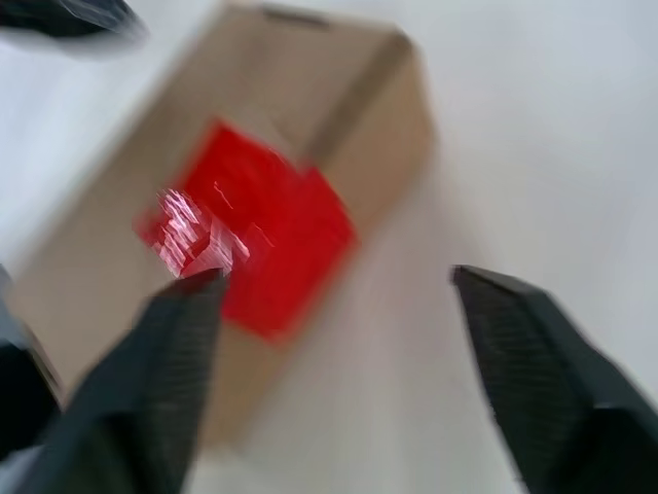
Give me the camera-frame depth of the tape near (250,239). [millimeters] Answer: approx. 118 mm
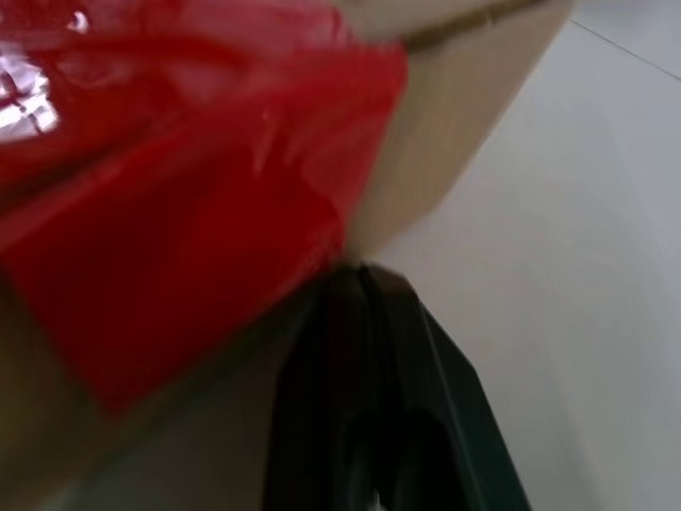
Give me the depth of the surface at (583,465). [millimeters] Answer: approx. 94 mm
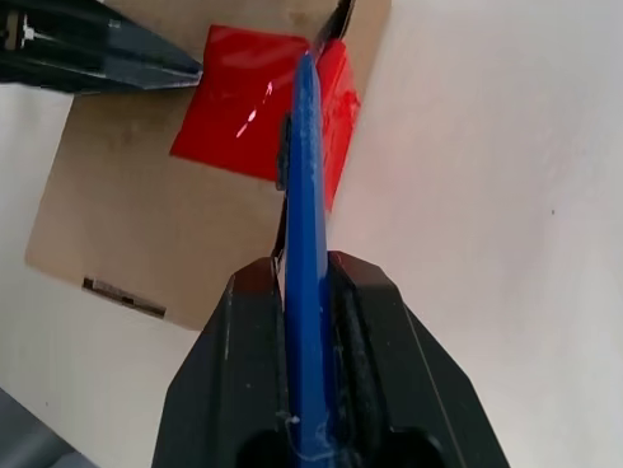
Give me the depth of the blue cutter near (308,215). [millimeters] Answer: approx. 84 mm
